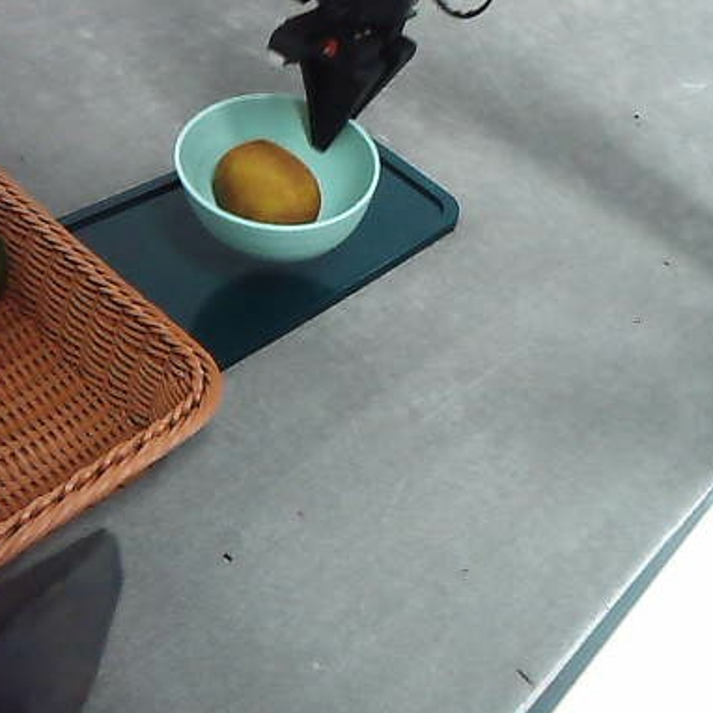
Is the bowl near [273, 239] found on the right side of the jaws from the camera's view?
no

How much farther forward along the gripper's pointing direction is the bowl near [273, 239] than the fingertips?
approximately 39 cm

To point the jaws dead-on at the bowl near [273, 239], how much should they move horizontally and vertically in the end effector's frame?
left: 10 cm; down: 5 cm

